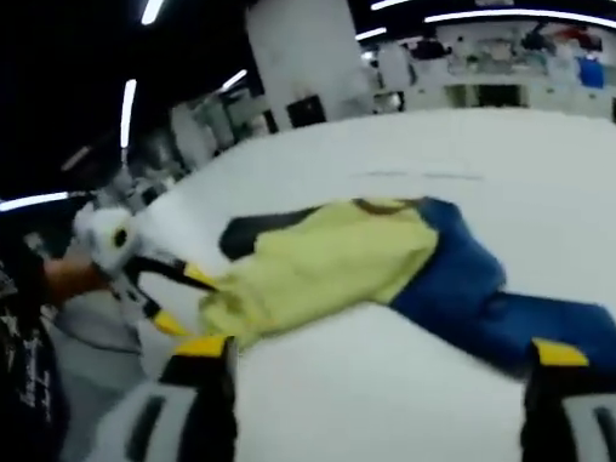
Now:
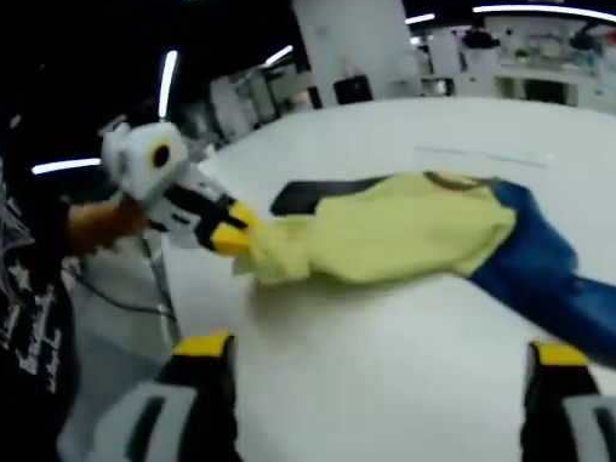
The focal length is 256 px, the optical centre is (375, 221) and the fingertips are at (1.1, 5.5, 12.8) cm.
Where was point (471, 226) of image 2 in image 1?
[390, 252]
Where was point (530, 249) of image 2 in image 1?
[449, 270]
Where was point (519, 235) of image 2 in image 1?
[439, 257]
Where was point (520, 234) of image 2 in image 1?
[440, 256]
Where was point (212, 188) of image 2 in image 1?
[166, 255]
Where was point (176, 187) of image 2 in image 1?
[134, 258]
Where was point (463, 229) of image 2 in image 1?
[384, 256]
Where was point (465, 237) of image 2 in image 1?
[384, 264]
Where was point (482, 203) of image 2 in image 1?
[408, 225]
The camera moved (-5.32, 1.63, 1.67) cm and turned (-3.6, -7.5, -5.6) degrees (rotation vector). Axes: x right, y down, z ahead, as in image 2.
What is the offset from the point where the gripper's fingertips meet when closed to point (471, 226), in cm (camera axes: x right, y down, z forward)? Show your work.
Same point in image 1: (390, 252)
Lens distortion: too large to triangulate
Depth by eye ≈ 28.7 cm
Right of the camera ≈ 11.3 cm
Down from the camera ≈ 0.5 cm
Offset = (right, down, depth) − fingertips = (11.3, 0.5, 28.7) − (1.1, 5.5, 12.8) = (10.2, -5.0, 15.9) cm
Between the fingers? no
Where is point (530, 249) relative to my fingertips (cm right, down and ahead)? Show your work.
Same point in image 1: (449, 270)
Lens distortion: too large to triangulate
Depth by eye ≈ 22.7 cm
Right of the camera ≈ 15.9 cm
Down from the camera ≈ 2.8 cm
Offset = (right, down, depth) − fingertips = (15.9, 2.8, 22.7) − (1.1, 5.5, 12.8) = (14.8, -2.7, 9.9) cm
Between the fingers? no
